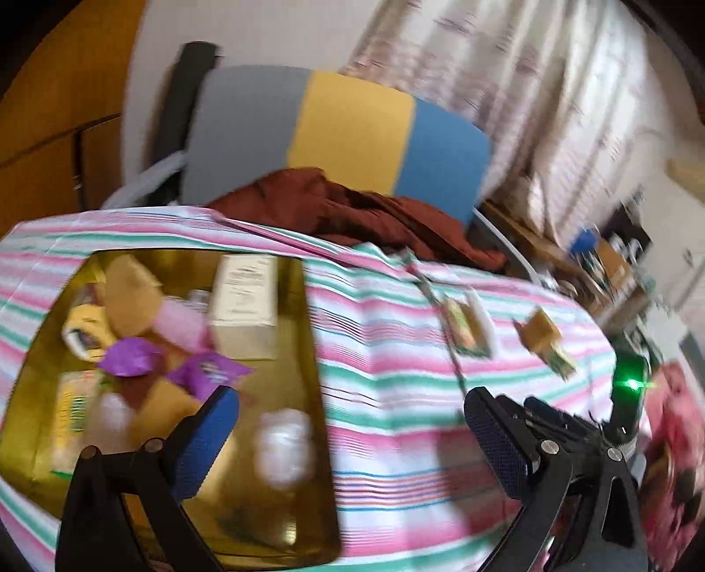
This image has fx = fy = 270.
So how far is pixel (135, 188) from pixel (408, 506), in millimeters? Close to 808 millimeters.
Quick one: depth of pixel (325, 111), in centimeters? It's 72.1 centimeters away.
